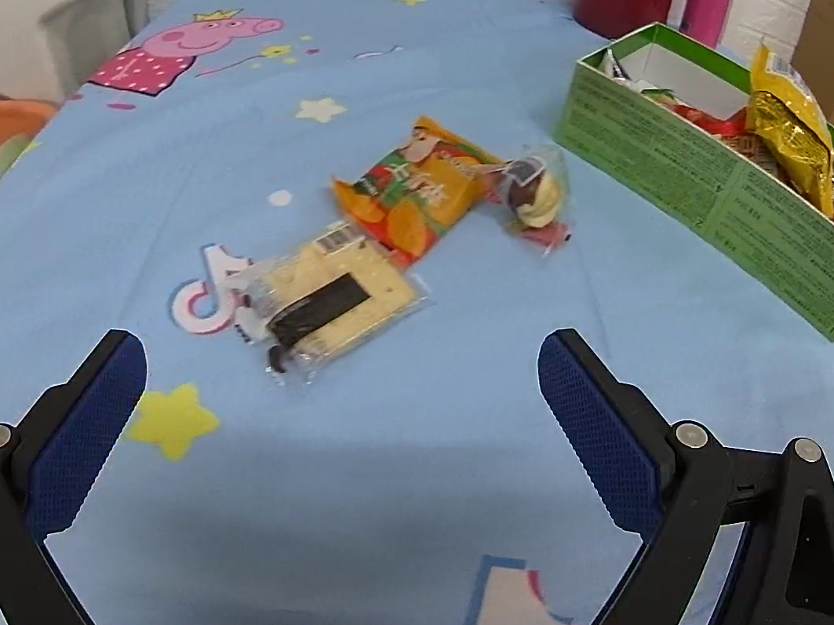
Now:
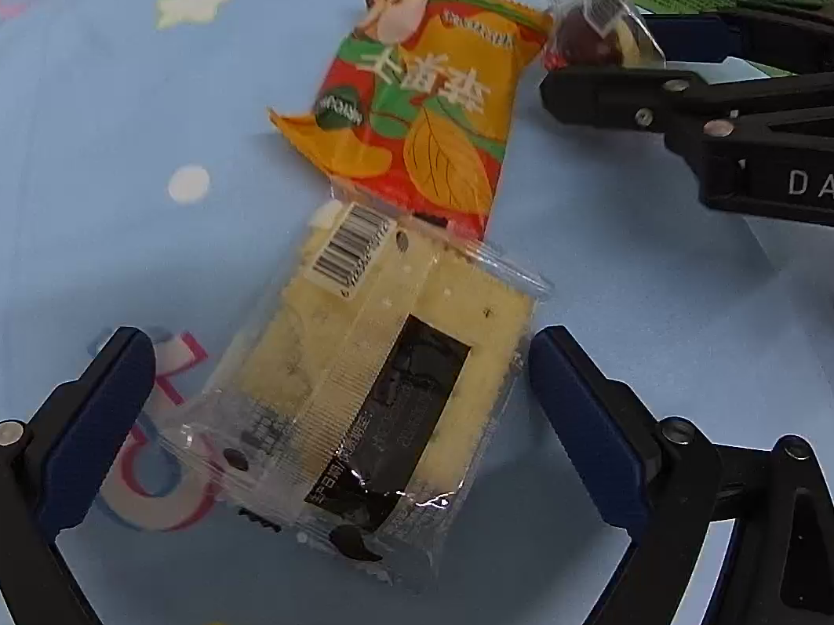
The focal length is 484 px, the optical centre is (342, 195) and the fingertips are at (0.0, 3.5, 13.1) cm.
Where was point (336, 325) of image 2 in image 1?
[314, 265]
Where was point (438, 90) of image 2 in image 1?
[417, 189]
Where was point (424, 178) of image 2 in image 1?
[393, 229]
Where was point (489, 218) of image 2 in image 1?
[419, 259]
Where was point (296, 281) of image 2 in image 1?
[307, 244]
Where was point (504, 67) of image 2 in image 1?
[461, 188]
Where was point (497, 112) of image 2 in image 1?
[448, 210]
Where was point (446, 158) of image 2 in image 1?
[407, 222]
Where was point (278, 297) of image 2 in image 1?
[298, 249]
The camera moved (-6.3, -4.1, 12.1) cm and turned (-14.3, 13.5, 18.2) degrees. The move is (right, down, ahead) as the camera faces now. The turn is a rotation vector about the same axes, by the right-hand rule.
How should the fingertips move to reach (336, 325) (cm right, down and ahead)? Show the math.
Same point in image 1: (314, 265)
Lens distortion: small
With the camera's turn undone = (314, 265) rotated by (14.3, -13.5, -18.2) degrees = (203, 169)
Parallax in y = 169 − 325 = -156 px
Pixels from centre = 169 − 195 = -26 px
Depth = (focal length × move down − pixels from centre × move ahead) / parallax = (484 × (-4.1) − (-26) × 12.1) / (-156) = (-1984.4 − (-314.6)) / (-156) = -1669.8 / (-156) = 10.7 cm
Right of the camera = (x − centre x) × depth / focal length = (336 − 342) × 10.7 / 484 = -0.1 cm
Down from the camera = (y − centre y) × depth / focal length = (325 − 195) × 10.7 / 484 = 2.9 cm
Offset = (right, down, depth) − fingertips = (-0.1, 2.9, 10.7) − (0.0, 3.5, 13.1) = (-0.1, -0.6, -2.4) cm
Between the fingers? maybe
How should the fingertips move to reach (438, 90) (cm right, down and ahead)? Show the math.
Same point in image 1: (417, 189)
Lens distortion: small
With the camera's turn undone = (417, 189) rotated by (14.3, -13.5, -18.2) degrees = (279, 61)
Parallax in x = 279 − 438 = -159 px
Pixels from centre = 279 − 342 = -63 px
Depth = (focal length × move right − pixels from centre × move ahead) / parallax = (484 × (-6.3) − (-63) × 12.1) / (-159) = (-3049.2 − (-762.3)) / (-159) = -2286.9 / (-159) = 14.4 cm
Right of the camera = (x − centre x) × depth / focal length = (438 − 342) × 14.4 / 484 = 2.9 cm
Down from the camera = (y − centre y) × depth / focal length = (90 − 195) × 14.4 / 484 = -3.1 cm
Offset = (right, down, depth) − fingertips = (2.9, -3.1, 14.4) − (0.0, 3.5, 13.1) = (2.9, -6.6, 1.3) cm
Between the fingers? no
